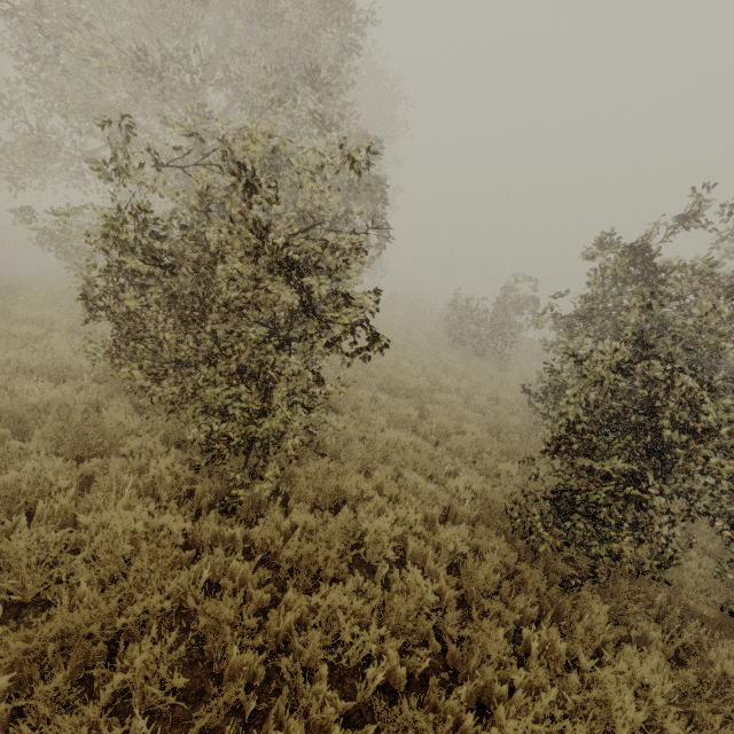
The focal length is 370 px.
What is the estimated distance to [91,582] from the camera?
3.42 metres

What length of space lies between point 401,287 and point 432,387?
3447 cm

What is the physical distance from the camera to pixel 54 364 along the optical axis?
22.0 ft

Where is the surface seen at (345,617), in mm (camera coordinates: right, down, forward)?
(-210, 2478, 3629)

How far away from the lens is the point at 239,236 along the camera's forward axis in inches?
125

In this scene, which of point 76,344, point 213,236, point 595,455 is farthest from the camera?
point 76,344

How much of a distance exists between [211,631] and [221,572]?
2.64 feet

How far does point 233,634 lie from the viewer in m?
3.34

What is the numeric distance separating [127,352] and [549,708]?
246 inches

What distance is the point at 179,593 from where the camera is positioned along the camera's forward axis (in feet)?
11.2

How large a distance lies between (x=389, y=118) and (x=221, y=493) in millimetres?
22707

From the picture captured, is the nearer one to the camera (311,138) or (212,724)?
(212,724)

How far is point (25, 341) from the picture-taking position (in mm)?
7582

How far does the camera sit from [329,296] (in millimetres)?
3768

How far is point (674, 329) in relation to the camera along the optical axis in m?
5.44

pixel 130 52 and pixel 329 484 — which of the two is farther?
pixel 130 52

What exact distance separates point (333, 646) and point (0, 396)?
5841mm

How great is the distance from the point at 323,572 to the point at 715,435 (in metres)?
4.18

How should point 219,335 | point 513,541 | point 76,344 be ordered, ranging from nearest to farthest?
1. point 219,335
2. point 513,541
3. point 76,344

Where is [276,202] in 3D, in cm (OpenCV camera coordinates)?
(-71, -129, 288)

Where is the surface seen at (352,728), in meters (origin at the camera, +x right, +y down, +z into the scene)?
(-0.12, 3.01, 3.05)

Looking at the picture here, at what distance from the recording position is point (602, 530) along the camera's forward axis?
4.41m

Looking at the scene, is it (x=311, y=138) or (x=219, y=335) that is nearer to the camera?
(x=219, y=335)
